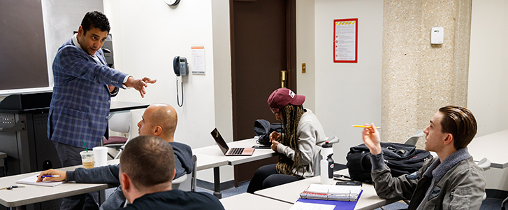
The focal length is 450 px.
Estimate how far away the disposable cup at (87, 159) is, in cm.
273.6
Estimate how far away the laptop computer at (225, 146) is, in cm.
340.6
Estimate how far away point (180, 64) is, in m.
4.785
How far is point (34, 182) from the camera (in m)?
2.533
